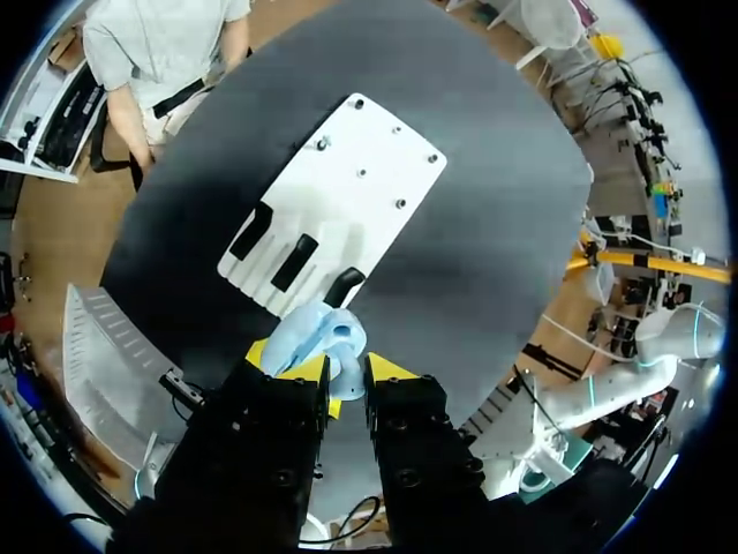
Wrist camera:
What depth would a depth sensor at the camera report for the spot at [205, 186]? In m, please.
0.263 meters
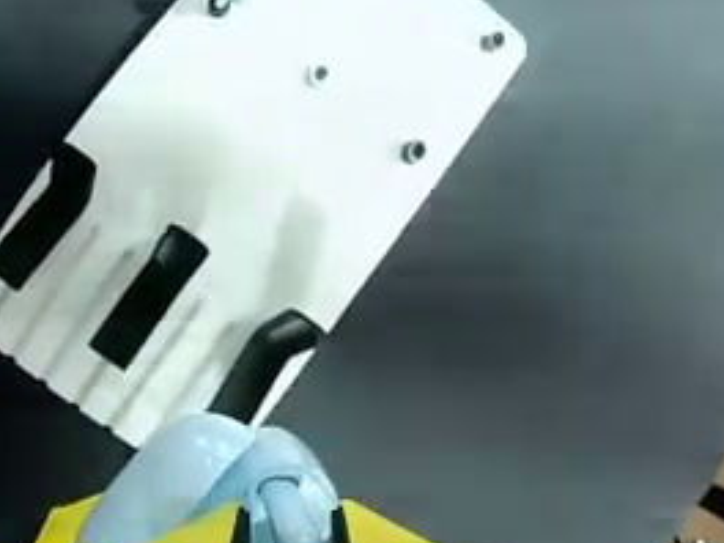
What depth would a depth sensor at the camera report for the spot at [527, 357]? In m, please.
0.321 meters
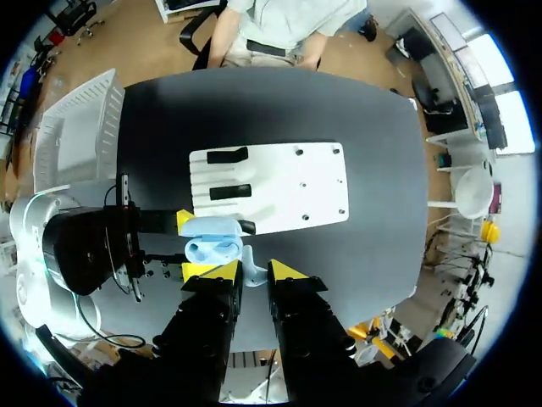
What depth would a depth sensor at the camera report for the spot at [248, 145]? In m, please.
0.318 meters
